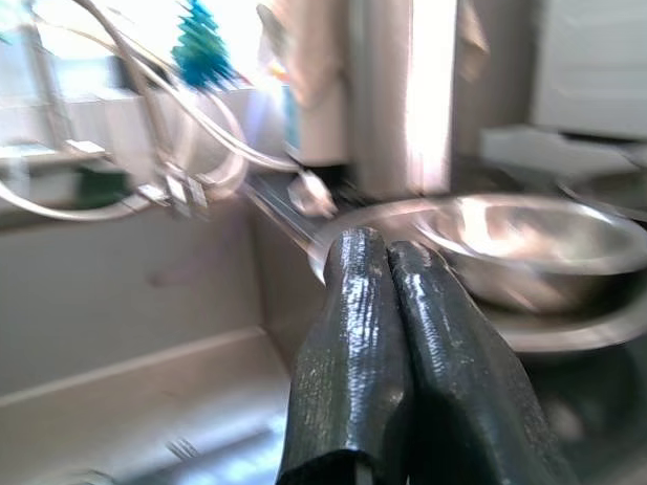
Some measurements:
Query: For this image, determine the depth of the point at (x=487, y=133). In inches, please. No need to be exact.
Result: 26
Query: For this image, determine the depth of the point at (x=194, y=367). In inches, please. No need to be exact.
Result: 22
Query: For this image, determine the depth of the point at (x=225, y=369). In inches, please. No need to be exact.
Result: 22
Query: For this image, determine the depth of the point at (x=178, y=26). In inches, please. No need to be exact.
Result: 16
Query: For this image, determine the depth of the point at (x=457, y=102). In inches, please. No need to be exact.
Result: 17
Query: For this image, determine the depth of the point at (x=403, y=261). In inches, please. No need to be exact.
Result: 3
